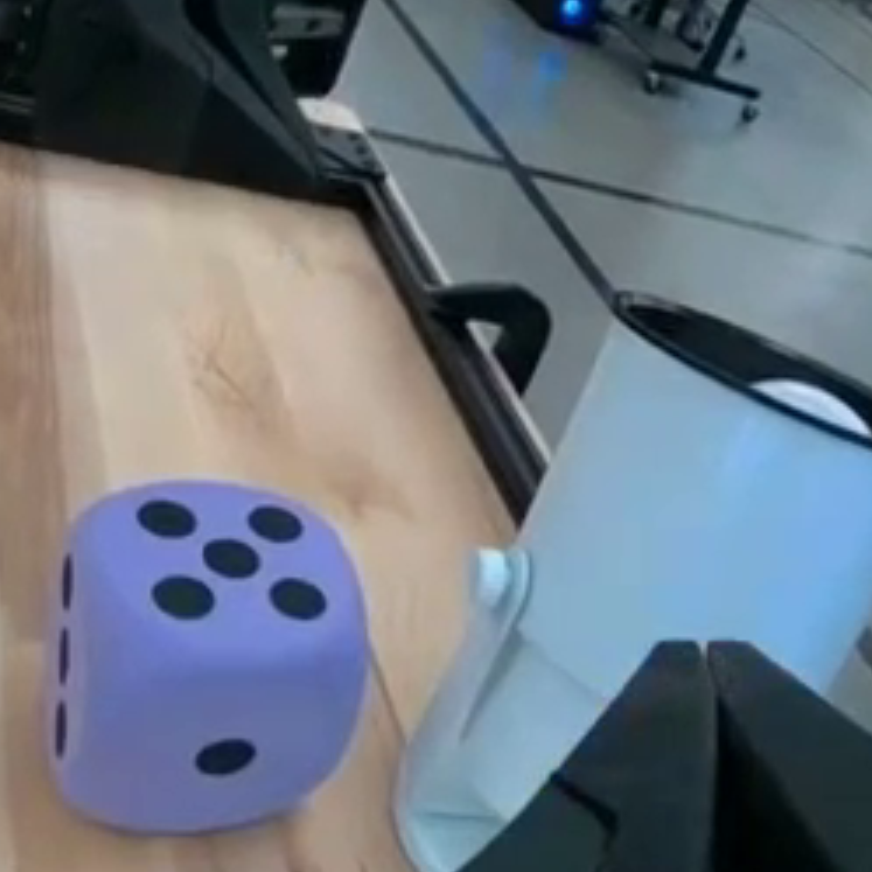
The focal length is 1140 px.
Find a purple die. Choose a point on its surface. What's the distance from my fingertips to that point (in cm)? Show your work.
Where the fingertips would meet: pixel (708, 683), depth ≈ 10.9 cm
Purple die: pixel (211, 642), depth ≈ 30.9 cm
Ahead = object depth - fingertip depth = 30.9 - 10.9 = 20.0 cm
Right of the fingertips ≈ -11.6 cm
Down from the fingertips ≈ 2.3 cm
Distance = √(ahead² + right² + down²) = √(20.0² + (-11.6)² + 2.3²) = 23.2 cm
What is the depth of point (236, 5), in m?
0.332
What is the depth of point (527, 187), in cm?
324.5
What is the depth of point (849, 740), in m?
0.081
